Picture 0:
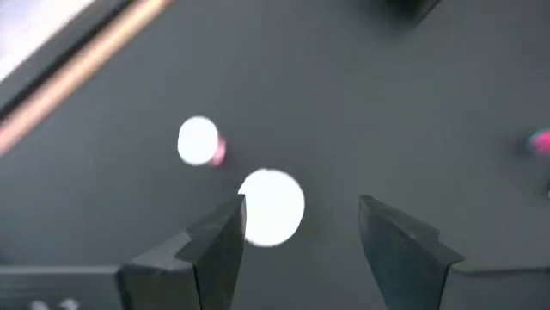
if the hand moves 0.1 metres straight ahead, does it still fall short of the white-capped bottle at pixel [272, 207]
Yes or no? no
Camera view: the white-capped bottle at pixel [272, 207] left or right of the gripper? left
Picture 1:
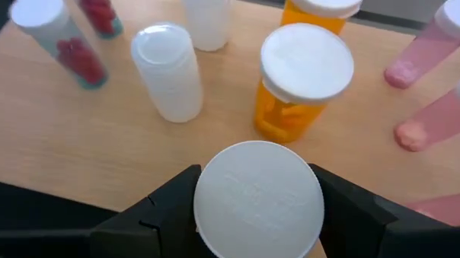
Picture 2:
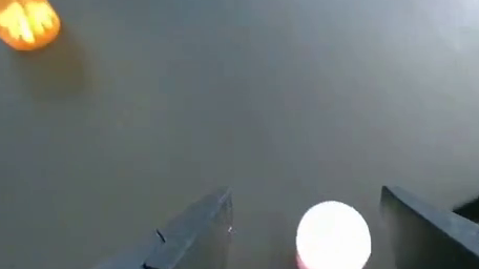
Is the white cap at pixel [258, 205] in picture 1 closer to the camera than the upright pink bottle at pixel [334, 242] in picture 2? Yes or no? yes
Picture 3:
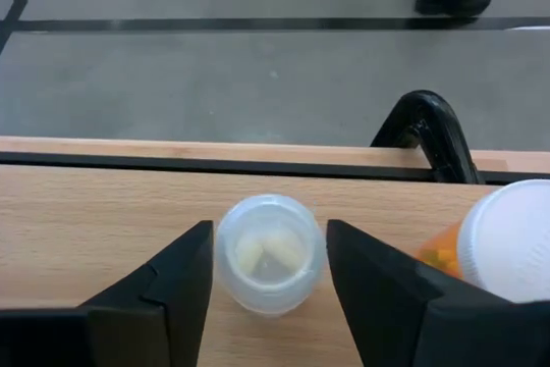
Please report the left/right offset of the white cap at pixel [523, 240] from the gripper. 0.059 metres to the right
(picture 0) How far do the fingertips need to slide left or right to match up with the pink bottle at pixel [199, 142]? 0.064 metres to the left
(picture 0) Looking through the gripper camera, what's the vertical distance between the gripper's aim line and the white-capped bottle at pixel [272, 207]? 0.042 metres down
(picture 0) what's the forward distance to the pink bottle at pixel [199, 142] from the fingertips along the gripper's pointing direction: 0.088 metres
